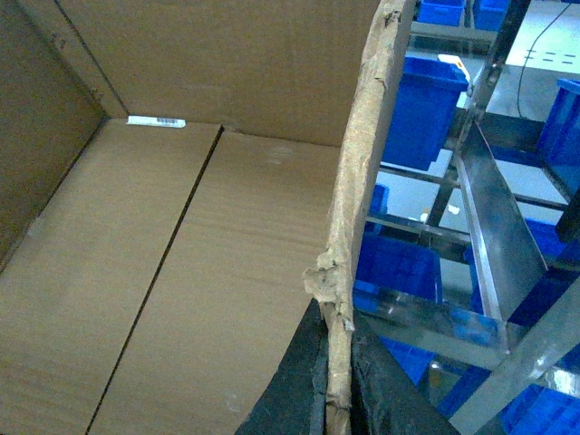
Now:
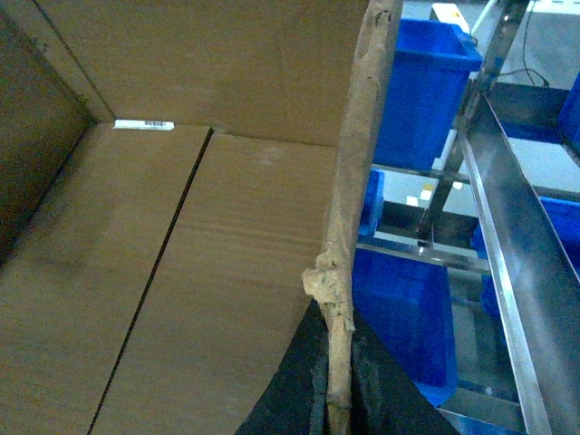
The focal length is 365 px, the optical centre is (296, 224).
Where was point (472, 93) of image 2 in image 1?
[465, 120]
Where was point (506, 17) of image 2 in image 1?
[494, 65]
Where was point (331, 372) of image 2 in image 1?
on the gripper
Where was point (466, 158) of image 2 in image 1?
[458, 170]
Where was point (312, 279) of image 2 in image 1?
moved
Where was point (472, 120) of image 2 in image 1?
[466, 142]
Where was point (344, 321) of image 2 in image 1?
on the gripper
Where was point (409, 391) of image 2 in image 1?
on the gripper
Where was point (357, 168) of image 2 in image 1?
moved
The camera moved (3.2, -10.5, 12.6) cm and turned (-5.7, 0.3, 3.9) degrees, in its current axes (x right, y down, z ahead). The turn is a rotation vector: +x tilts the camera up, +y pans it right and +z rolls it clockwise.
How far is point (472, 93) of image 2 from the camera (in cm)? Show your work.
Same point in image 1: (465, 120)
Lens distortion: small
With the camera's turn undone = (465, 120) rotated by (5.7, -0.3, -3.9) degrees = (460, 68)
Parallax in y = 68 − 93 = -25 px
Pixels from centre = 68 − 224 = -156 px
Depth = (focal length × move down − pixels from centre × move ahead) / parallax = (365 × (-10.5) − (-156) × 12.6) / (-25) = (-3832.5 − (-1965.6)) / (-25) = -1866.9 / (-25) = 74.7 cm
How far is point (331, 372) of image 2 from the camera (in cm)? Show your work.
Same point in image 1: it moves with the camera, so can't triangulate
Depth by eye ≈ 7.3 cm
